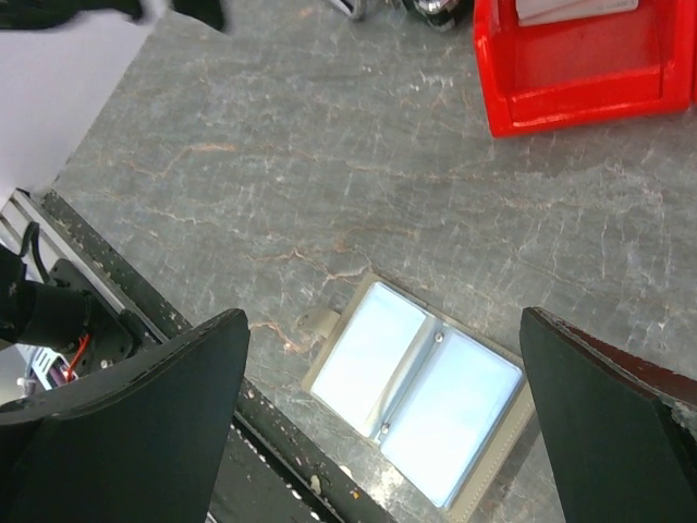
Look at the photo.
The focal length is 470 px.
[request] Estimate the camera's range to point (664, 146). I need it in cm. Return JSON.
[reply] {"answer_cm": 28.4}
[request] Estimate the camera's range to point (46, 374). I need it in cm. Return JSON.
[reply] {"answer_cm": 54.3}
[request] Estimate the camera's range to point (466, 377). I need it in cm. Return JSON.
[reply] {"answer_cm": 29.2}
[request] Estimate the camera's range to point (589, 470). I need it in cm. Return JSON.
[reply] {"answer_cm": 9.5}
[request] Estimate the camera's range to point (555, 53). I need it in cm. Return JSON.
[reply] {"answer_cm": 34.3}
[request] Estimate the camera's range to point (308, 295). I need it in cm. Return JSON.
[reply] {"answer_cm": 39.4}
